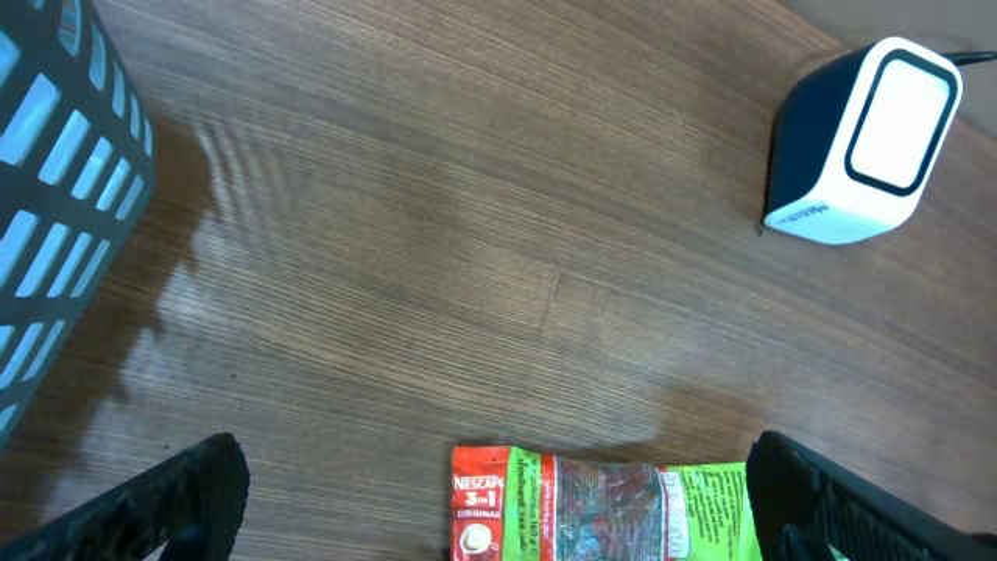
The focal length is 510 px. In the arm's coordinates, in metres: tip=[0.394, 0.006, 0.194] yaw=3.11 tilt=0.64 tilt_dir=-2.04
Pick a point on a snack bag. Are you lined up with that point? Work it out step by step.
Snack bag: pixel (546, 507)
Where the gripper would land, going straight down: (389, 379)
Error right in the picture ≈ 0.095 m
Error up in the picture ≈ -0.078 m
Picture right, in the arm's axes = (cos(yaw), sin(yaw)) = (cos(3.11), sin(3.11)) = (-1.000, 0.032)
Picture up, in the arm's axes = (-sin(yaw), cos(yaw)) = (-0.032, -1.000)
Move = error right * picture right + error up * picture up = 0.095 * (-1.000, 0.032) + (-0.078) * (-0.032, -1.000) = (-0.093, 0.081) m
New position = tip + move = (0.394, 0.006) + (-0.093, 0.081) = (0.301, 0.087) m
Length of the move = sqrt((-0.093)^2 + 0.081^2) = 0.123 m
Lined up (within 0.02 m)? 0.123 >= 0.02, so no
